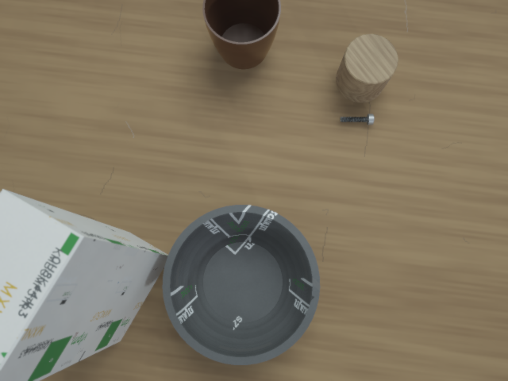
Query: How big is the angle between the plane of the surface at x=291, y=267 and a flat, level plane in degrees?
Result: 56°
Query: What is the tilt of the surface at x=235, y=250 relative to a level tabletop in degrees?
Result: 0°
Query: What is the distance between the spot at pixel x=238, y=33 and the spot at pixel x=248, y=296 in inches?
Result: 7.3 inches
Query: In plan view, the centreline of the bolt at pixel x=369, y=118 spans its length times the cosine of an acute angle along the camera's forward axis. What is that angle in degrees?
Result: 89°
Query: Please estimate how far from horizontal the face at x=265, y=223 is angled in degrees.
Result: 72°
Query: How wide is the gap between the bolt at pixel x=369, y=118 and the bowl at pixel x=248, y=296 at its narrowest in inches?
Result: 3.4 inches
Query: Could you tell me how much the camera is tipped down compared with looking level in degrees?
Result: 80°
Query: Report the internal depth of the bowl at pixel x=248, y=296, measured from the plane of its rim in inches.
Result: 1.4 inches
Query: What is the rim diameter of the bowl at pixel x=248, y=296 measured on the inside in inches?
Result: 3.3 inches
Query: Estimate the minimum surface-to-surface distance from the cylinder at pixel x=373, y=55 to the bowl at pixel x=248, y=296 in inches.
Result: 4.0 inches
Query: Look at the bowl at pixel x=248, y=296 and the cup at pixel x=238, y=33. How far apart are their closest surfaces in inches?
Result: 3.8 inches
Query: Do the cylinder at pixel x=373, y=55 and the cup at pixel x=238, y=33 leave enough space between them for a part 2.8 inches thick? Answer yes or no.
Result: no
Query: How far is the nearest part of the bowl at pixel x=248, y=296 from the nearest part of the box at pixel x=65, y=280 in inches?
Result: 0.2 inches
